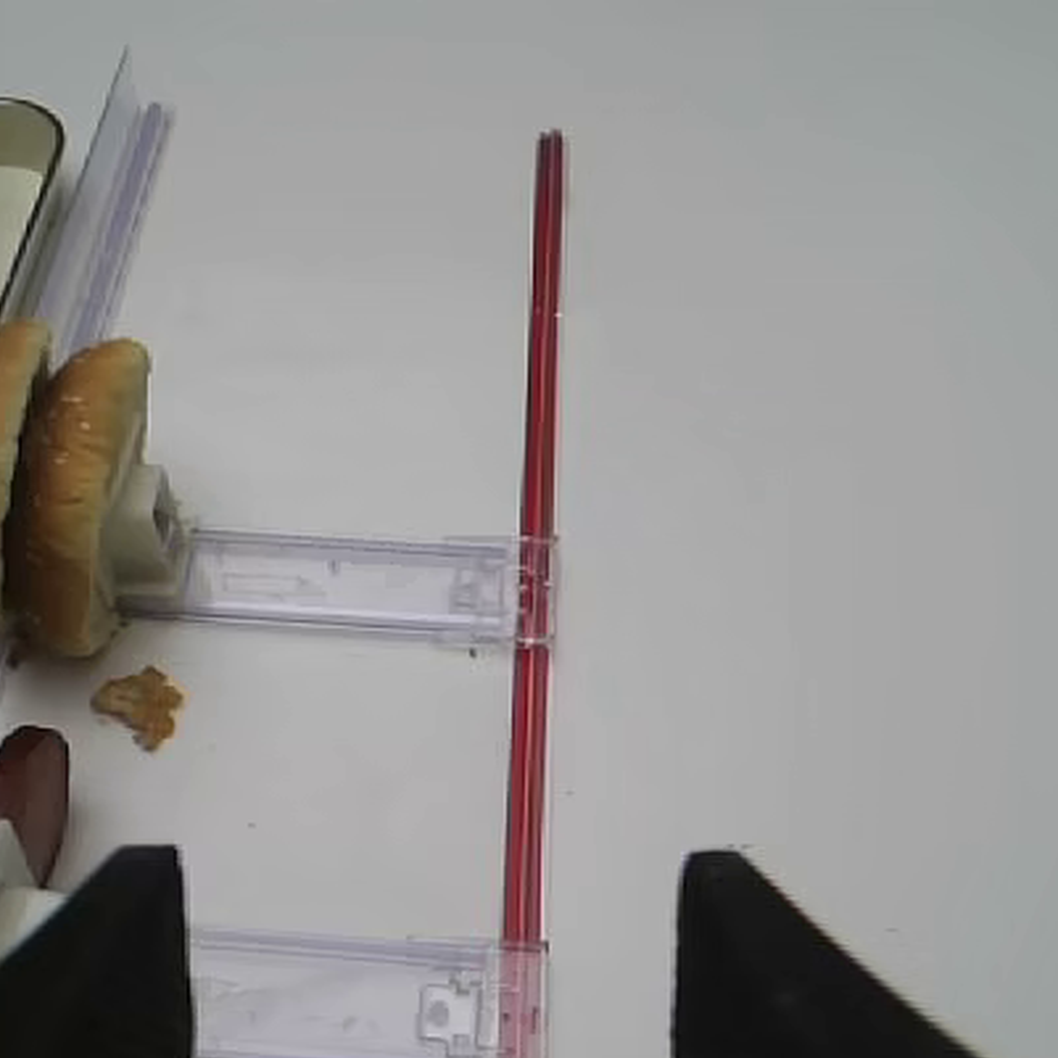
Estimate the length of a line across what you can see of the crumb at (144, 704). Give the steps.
Real size ≈ 2.4 cm
Opposite edges: (115, 681), (175, 728)
Size in pixels = √((175 - 115)² + (728 - 681)²) = 76 px
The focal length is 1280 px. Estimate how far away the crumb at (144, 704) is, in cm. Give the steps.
Distance from the camera = focal length × real size / size in pixels = 1280 × 2.4 / 76 = 40.4 cm
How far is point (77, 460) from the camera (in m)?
0.331
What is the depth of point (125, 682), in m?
0.380
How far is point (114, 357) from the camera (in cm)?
35.3
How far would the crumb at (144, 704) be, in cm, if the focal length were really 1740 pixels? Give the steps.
Distance from the camera = focal length × real size / size in pixels = 1740 × 2.4 / 76 = 54.9 cm
